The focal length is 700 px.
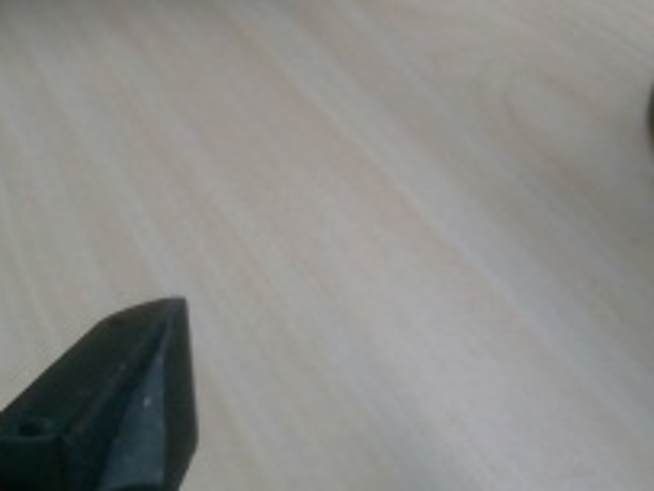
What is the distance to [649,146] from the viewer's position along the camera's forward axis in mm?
228

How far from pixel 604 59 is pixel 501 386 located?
0.492 ft

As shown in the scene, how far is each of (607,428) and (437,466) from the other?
0.043 m

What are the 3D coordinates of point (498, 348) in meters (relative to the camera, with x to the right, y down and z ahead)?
(0.046, 0.028, 0.183)

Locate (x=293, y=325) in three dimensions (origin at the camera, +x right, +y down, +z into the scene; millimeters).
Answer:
(-9, 23, 196)

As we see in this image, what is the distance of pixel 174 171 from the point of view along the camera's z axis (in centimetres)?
24.4

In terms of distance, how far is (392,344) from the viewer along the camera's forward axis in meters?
0.188

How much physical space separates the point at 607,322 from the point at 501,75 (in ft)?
0.375

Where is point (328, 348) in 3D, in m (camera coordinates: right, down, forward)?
(0.001, 0.028, 0.190)

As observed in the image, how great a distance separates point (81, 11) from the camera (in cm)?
32.0

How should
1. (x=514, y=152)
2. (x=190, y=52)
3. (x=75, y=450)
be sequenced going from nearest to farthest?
1. (x=75, y=450)
2. (x=514, y=152)
3. (x=190, y=52)

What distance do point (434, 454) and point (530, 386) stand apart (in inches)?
1.23

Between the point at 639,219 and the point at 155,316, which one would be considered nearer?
the point at 155,316

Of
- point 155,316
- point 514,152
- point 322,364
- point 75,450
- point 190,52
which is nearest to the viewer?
point 75,450

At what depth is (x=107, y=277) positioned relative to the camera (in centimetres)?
21.6

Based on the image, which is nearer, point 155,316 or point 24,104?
point 155,316

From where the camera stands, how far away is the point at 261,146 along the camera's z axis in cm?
24.8

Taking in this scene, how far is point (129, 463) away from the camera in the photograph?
7.5 centimetres

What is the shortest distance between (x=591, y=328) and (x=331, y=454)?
3.06 inches

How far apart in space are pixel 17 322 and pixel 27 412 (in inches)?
5.93

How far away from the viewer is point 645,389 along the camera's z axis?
170 millimetres

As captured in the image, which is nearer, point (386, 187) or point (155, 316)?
point (155, 316)

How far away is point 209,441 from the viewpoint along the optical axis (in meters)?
0.176
